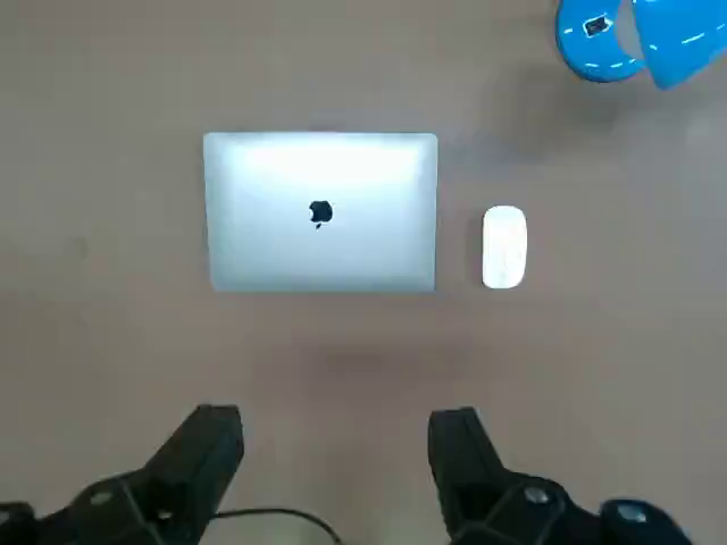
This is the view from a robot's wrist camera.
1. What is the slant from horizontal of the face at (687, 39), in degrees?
13
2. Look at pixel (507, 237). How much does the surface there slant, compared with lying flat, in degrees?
4
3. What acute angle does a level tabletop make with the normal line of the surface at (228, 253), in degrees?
87
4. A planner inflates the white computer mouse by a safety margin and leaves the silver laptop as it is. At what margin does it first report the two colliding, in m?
0.062
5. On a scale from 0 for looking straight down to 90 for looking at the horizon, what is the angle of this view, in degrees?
9
